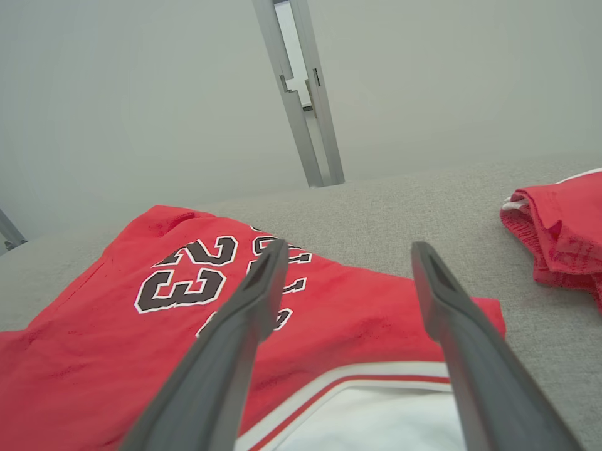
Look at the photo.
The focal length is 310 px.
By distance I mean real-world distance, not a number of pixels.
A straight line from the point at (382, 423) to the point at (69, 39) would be 92.3 cm long.
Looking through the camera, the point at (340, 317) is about 19.7 cm away.
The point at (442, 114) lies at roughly 63.7 cm from the camera.
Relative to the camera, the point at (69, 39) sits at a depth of 70.8 cm.
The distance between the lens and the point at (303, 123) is 71.5 cm.
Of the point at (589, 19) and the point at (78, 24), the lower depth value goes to the point at (589, 19).
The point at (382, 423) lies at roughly 16.5 cm from the camera.
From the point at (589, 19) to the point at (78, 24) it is 102.0 cm.
